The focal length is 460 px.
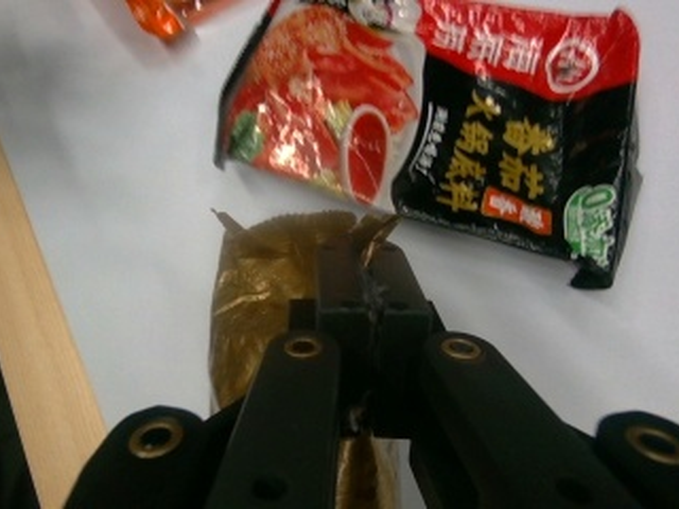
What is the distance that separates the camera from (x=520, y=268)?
0.224m

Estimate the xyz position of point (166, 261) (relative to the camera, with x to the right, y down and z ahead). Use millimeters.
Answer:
(-90, 4, 234)

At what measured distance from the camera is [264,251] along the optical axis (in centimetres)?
13.4

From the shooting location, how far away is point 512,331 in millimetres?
212

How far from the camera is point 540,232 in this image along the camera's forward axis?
20.8cm

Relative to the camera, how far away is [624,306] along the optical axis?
215 millimetres

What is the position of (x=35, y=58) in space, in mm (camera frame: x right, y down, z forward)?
(-210, -135, 302)

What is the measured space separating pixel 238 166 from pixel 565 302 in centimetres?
17.9

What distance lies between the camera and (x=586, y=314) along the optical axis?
0.214m

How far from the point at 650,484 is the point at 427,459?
3.1 centimetres

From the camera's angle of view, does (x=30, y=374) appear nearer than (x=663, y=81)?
Yes

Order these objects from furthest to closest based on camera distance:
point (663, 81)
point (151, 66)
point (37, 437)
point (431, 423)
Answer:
1. point (151, 66)
2. point (663, 81)
3. point (37, 437)
4. point (431, 423)

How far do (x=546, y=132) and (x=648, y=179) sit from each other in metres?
0.056

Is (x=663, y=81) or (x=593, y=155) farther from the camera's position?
(x=663, y=81)

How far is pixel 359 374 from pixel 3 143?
0.302 metres

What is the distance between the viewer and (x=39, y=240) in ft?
0.799

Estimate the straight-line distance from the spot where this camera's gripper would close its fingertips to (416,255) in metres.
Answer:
0.123

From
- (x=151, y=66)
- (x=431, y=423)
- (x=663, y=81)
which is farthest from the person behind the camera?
(x=151, y=66)

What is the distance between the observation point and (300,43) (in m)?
0.240

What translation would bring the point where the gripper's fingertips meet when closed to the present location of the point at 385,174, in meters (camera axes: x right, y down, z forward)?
(0.020, -0.044, 0.105)

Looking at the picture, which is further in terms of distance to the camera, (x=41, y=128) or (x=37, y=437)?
(x=41, y=128)

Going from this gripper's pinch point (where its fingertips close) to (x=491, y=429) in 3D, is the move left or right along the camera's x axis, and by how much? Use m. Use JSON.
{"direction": "right", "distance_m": 0.017}

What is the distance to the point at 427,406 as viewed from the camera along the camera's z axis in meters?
0.075

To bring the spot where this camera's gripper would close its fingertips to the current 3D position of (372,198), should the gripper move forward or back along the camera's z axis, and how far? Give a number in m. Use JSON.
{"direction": "forward", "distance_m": 0.101}

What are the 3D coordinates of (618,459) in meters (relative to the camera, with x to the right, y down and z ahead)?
(0.033, 0.024, 0.056)

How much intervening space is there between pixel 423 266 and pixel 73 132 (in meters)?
0.225

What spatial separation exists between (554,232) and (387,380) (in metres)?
0.156
